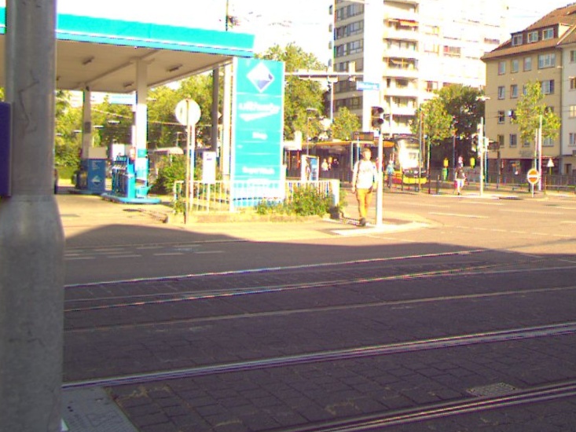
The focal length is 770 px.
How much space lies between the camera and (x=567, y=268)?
980 centimetres

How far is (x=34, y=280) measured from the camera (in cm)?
904

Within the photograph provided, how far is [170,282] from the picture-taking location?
28.9 ft

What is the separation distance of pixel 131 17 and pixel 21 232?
30.7 feet

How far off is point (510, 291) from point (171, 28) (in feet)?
56.7

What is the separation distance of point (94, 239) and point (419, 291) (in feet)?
27.0

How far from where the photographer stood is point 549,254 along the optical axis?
1119cm

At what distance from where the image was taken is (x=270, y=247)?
1265cm

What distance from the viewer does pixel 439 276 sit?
360 inches

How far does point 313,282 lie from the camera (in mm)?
8656

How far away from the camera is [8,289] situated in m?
8.28

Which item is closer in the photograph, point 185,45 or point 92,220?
point 92,220

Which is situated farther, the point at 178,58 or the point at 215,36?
the point at 178,58

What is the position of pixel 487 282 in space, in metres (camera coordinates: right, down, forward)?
(2.29, 0.73, 8.74)

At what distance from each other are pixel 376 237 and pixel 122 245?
4.52 m

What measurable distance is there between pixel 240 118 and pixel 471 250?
9375 millimetres

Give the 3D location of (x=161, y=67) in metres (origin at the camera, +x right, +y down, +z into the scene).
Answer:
(-4.83, -5.52, 30.26)

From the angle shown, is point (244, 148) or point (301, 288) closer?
point (301, 288)

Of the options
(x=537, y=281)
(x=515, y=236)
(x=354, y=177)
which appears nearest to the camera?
(x=537, y=281)

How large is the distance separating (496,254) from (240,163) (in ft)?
31.8

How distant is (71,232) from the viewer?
15524 millimetres

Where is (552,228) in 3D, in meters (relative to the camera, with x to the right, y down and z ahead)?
(5.71, 0.27, 16.28)

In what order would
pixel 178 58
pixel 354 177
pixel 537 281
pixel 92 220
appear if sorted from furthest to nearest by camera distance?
pixel 178 58, pixel 354 177, pixel 92 220, pixel 537 281
